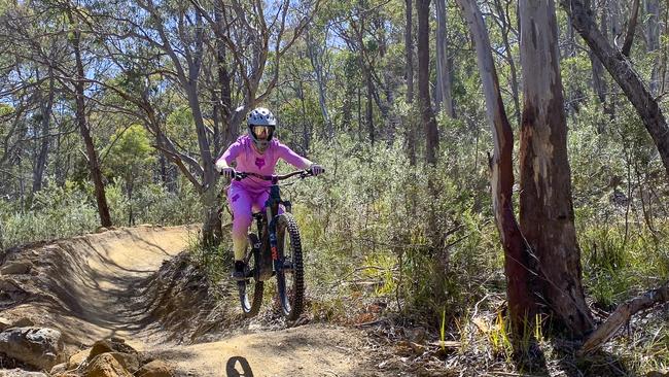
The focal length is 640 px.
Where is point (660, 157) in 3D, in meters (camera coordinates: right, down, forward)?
(3.17, -0.31, 6.19)

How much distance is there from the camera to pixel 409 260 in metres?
5.56

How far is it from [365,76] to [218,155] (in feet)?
62.3

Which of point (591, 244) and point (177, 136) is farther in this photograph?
point (177, 136)

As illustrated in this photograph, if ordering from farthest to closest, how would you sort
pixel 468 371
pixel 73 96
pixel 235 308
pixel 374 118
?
pixel 374 118
pixel 73 96
pixel 235 308
pixel 468 371

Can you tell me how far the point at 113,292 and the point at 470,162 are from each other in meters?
7.14

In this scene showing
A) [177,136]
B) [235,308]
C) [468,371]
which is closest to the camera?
[468,371]

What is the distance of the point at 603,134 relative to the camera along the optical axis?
8945 mm

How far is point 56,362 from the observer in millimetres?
5406

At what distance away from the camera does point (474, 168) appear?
8398mm

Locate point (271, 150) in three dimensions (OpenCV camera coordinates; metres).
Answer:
(-0.59, -0.35, 5.93)

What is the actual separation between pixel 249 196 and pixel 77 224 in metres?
15.1

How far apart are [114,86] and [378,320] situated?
410 inches

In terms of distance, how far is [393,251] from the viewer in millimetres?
5926

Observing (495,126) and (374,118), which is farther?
(374,118)

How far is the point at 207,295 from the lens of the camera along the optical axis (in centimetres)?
896

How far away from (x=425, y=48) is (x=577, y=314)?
1090 centimetres

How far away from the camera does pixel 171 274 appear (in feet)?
37.1

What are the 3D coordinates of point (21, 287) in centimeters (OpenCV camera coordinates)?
(-454, 144, 922)

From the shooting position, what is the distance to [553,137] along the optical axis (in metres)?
4.70

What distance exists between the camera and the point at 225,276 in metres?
8.94

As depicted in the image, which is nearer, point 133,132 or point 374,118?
point 133,132

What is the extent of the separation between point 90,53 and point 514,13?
56.6ft
